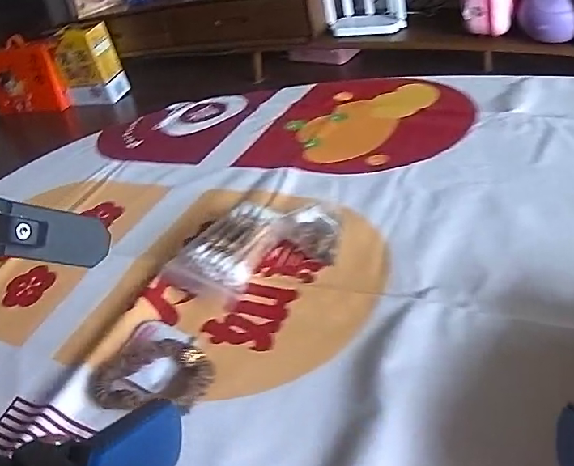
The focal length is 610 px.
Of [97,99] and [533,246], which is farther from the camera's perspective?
[97,99]

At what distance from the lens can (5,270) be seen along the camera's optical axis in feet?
1.69

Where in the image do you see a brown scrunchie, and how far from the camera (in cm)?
(155, 374), 35.8 cm

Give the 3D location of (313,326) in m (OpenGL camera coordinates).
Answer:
(0.016, -0.058, -0.371)

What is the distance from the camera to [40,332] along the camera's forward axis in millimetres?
426

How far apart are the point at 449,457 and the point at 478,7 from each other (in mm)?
1547

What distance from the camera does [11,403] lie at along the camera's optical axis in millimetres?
372

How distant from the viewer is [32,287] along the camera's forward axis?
479 mm

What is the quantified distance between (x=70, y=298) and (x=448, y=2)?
173.8 centimetres

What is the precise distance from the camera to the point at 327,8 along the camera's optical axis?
6.038 ft

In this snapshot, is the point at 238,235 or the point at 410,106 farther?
the point at 410,106

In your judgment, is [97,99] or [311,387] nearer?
[311,387]

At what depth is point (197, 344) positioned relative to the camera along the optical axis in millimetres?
380

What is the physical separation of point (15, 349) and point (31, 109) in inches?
88.72

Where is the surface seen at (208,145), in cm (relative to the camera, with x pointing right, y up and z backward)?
(-8.3, 9.1, -62.5)

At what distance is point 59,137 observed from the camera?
82.32 inches

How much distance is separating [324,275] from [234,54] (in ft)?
6.44

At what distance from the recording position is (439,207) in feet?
1.47

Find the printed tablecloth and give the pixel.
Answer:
[547, 216]
